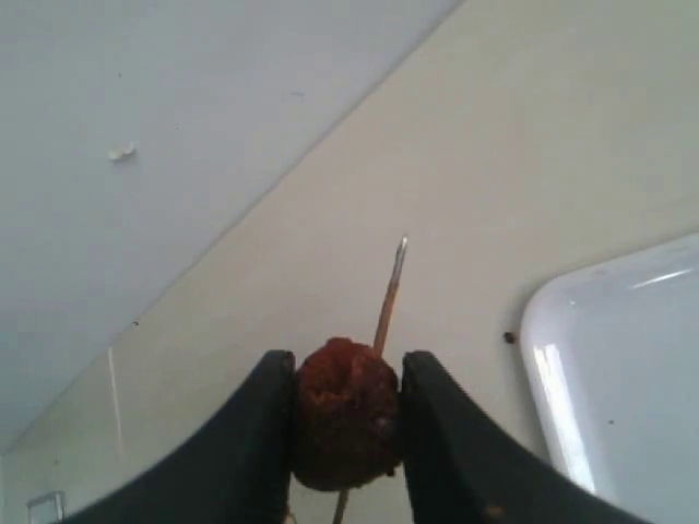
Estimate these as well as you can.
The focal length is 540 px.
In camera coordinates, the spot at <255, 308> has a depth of 46.6 cm.
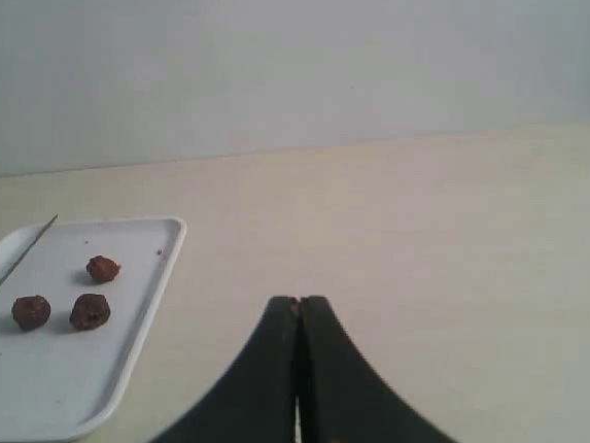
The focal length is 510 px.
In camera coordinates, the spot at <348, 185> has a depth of 59.2 cm.
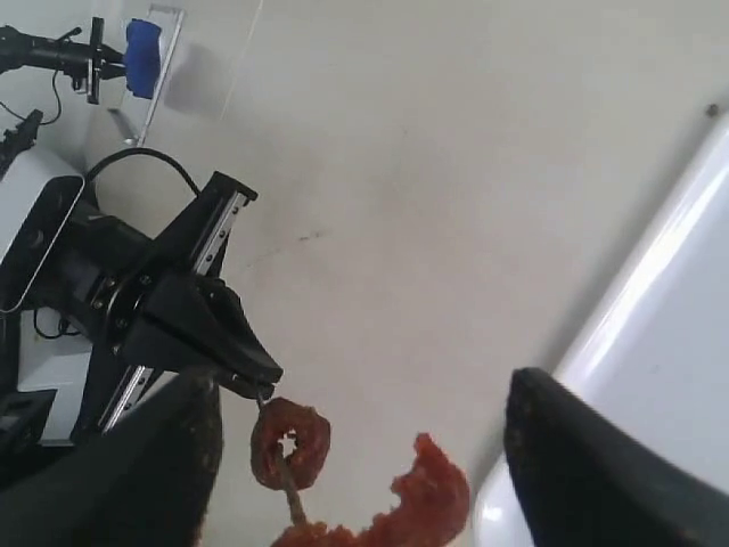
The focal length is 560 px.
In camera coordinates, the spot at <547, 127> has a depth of 33.1 cm.
